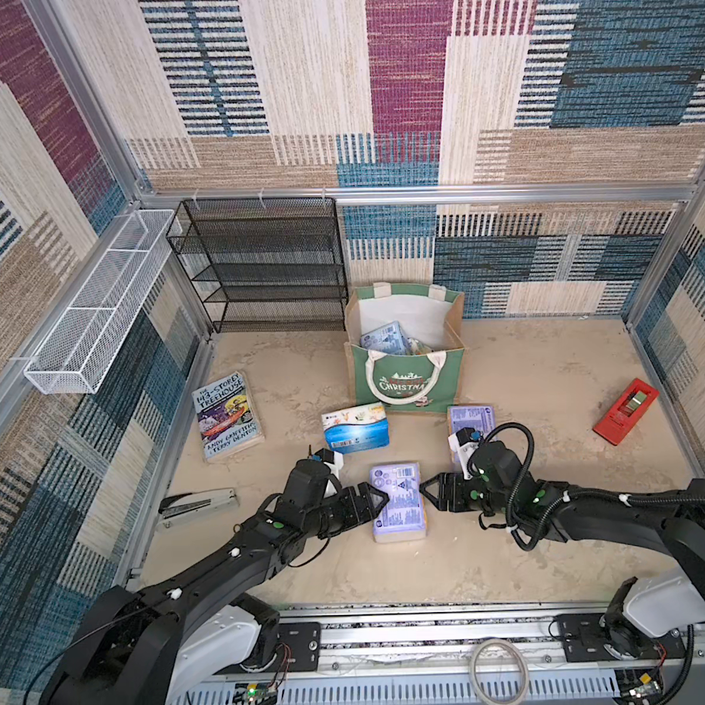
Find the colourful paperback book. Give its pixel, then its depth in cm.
(228, 422), 100.7 cm
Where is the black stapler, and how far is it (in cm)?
(202, 506), 88.3 cm
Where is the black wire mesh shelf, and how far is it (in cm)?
(252, 261), 111.7 cm
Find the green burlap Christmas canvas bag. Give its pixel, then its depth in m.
(405, 346), 1.002 m
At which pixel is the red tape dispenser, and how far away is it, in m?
(633, 403), 0.979 m
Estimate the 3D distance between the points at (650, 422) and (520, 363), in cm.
32.5
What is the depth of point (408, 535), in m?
0.835
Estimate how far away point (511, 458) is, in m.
0.678
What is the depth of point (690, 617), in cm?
55.1
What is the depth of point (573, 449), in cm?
98.0
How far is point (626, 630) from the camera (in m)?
0.651
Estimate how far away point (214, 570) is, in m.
0.522
